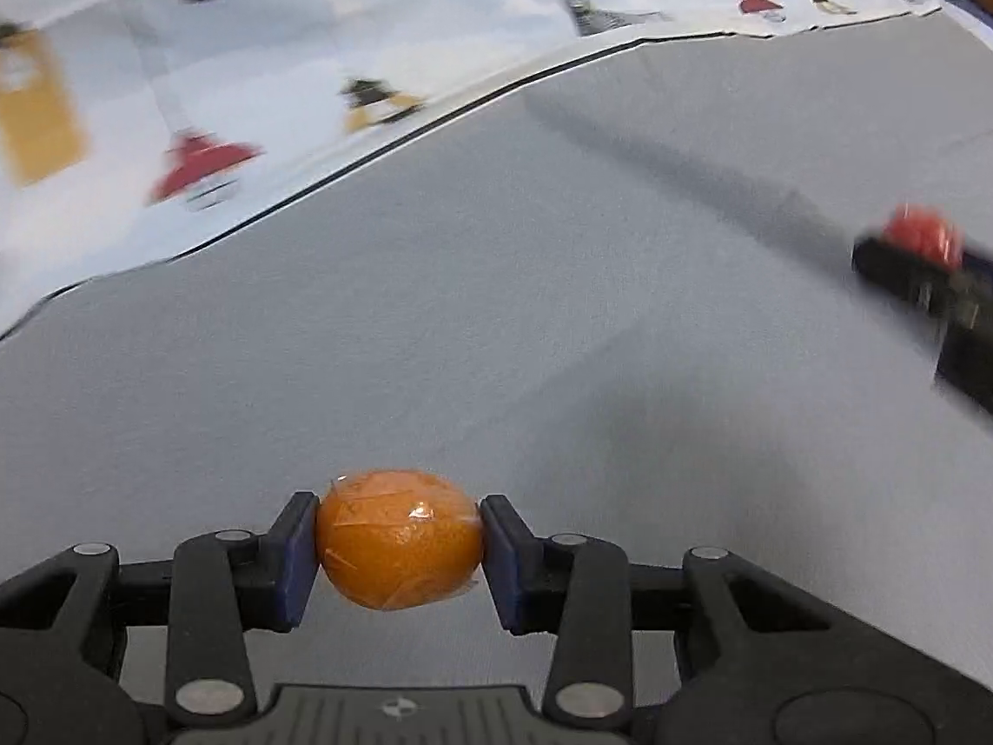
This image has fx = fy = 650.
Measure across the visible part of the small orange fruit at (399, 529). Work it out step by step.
Actual span ≈ 3.0 cm
Opposite edges: (399, 469), (399, 609)
Apparent span = 609 - 469 = 140 px
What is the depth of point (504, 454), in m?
0.29
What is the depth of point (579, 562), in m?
0.09
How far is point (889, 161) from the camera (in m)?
0.39
